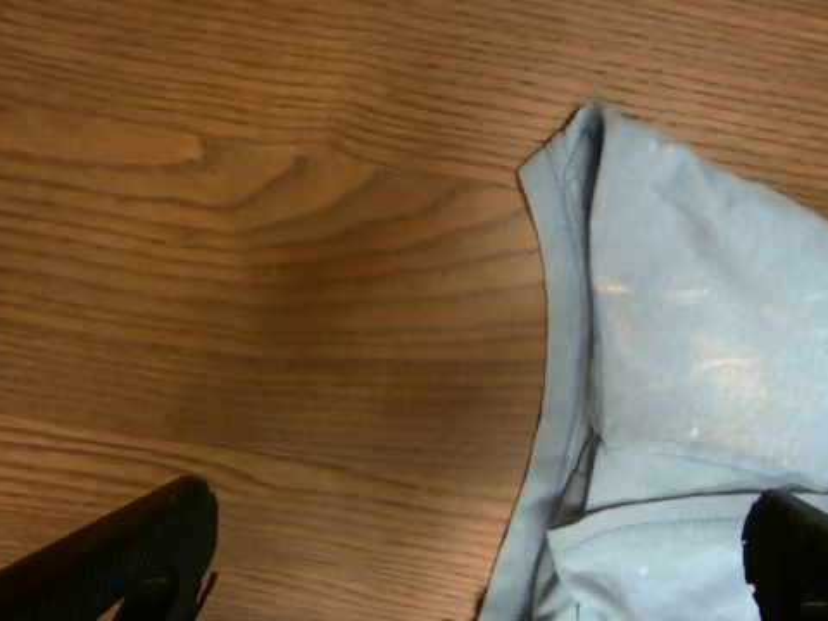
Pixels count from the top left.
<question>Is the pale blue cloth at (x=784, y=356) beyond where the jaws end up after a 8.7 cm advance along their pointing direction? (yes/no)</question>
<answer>Yes.</answer>
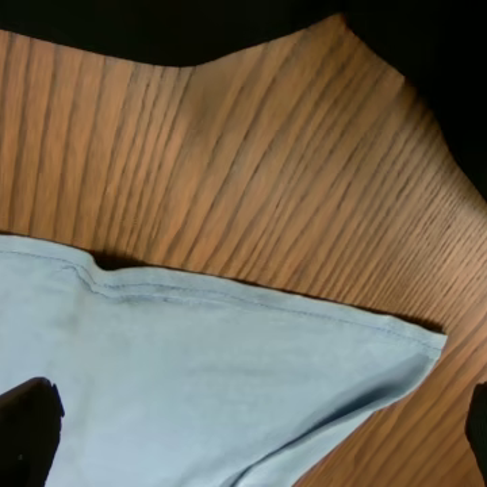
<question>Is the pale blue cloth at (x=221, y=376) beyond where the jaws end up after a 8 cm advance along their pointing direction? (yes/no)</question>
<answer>Yes.</answer>
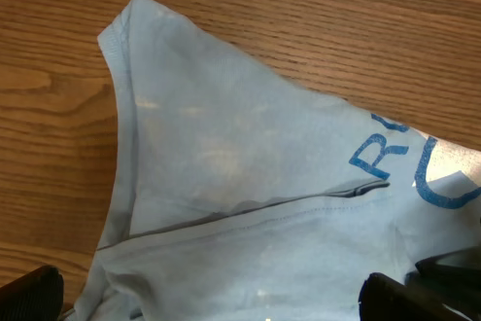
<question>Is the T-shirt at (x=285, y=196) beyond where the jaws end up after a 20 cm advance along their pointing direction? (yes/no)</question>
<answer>No.</answer>
